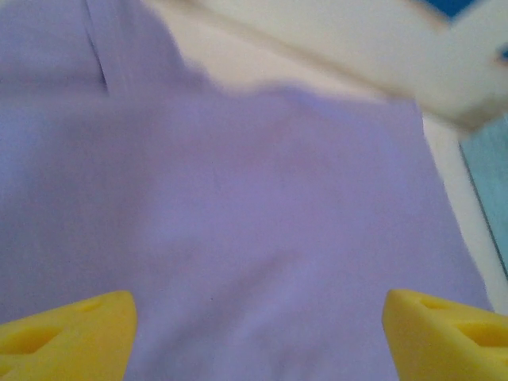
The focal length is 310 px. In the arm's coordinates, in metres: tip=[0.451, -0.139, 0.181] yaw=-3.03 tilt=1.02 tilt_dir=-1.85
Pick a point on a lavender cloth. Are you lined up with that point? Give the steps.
Lavender cloth: pixel (259, 218)
Spot straight below the gripper: (140, 329)
Offset right in the picture: about 0.096 m
Offset up in the picture: about 0.100 m
Picture right, in the arm's axes = (cos(yaw), sin(yaw)) = (cos(-3.03), sin(-3.03)) = (-0.994, -0.111)
Picture up, in the arm's axes = (-sin(yaw), cos(yaw)) = (0.111, -0.994)
Move = offset right * picture right + offset up * picture up = 0.096 * (-0.994, -0.111) + 0.100 * (0.111, -0.994) = (-0.084, -0.110) m
Goal = tip + move = (0.451, -0.139) + (-0.084, -0.110) = (0.367, -0.249) m
Distance to move = sqrt((-0.084)^2 + (-0.110)^2) = 0.138 m
Lined up (within 0.02 m)? 0.138 >= 0.02, so no
